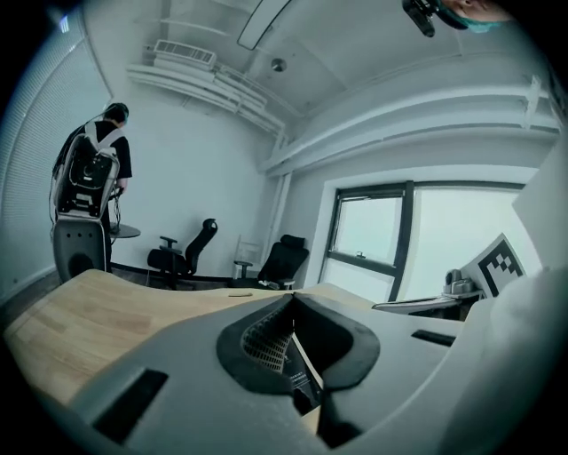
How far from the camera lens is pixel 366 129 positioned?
35.58 inches

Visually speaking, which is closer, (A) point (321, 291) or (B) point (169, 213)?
(A) point (321, 291)

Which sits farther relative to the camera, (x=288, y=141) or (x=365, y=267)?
(x=288, y=141)

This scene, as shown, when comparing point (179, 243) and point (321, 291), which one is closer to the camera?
point (321, 291)

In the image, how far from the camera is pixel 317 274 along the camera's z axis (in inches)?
66.75

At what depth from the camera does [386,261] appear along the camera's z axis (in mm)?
1168

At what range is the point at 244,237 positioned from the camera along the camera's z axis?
7.129ft

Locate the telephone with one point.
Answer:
(302,376)

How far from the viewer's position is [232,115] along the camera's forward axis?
71.96 inches

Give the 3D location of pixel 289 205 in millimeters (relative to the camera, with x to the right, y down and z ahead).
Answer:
(32, -357, 2168)

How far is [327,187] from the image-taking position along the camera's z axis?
5.512 feet

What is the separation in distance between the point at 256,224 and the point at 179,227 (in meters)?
1.205

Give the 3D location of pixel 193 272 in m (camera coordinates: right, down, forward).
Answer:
(-1.149, 0.549, 1.404)

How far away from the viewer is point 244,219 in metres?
2.157

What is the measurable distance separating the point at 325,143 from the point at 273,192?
135.0cm

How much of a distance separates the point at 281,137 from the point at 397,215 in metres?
1.936

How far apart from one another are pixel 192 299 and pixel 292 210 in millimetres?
1815

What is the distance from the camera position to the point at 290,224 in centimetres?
205.7
